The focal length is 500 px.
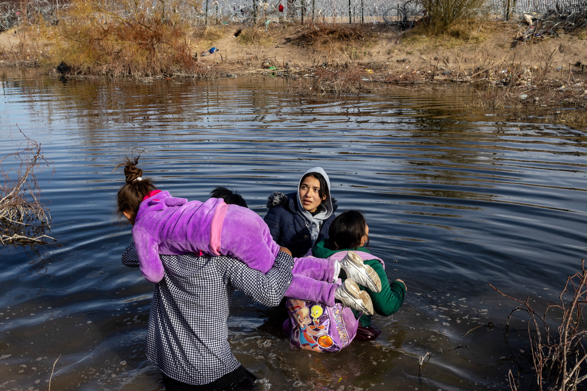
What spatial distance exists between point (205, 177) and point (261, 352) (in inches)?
180

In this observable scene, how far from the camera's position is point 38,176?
835 centimetres

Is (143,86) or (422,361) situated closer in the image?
(422,361)

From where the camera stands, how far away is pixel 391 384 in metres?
3.45

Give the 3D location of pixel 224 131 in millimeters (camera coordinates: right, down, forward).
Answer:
(-1624, -1511, 11773)

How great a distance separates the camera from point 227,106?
52.8 feet

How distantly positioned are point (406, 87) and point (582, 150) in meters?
12.5

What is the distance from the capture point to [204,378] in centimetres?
282

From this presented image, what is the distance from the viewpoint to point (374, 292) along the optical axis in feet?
10.5

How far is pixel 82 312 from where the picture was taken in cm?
445

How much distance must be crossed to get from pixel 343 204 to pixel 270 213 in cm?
237

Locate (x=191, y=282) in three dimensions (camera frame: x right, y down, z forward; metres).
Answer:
(-0.54, 0.47, 2.67)

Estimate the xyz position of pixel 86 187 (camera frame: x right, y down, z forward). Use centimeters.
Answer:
(-316, -12, 766)

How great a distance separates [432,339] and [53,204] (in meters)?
5.50

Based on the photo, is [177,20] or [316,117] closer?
[316,117]

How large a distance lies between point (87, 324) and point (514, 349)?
345 cm

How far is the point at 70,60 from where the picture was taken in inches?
1123

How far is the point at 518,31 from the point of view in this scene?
28.0 metres

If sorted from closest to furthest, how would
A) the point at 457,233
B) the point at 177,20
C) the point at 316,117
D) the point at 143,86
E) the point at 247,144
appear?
the point at 457,233 < the point at 247,144 < the point at 316,117 < the point at 143,86 < the point at 177,20

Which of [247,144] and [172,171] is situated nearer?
[172,171]

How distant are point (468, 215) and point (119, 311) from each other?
4304 mm

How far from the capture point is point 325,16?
1415 inches

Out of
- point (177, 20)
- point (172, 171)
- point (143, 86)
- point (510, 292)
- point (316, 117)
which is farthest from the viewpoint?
point (177, 20)
